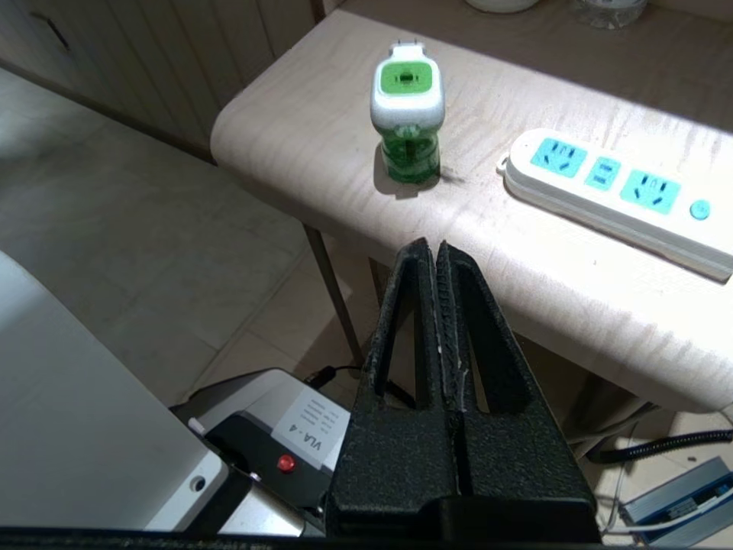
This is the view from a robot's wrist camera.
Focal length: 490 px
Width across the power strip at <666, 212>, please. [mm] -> 53mm
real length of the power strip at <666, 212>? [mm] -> 153mm
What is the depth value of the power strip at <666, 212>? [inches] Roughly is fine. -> 13in
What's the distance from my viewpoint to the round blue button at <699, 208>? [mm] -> 316mm
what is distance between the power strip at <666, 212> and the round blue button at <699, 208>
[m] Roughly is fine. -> 0.02m
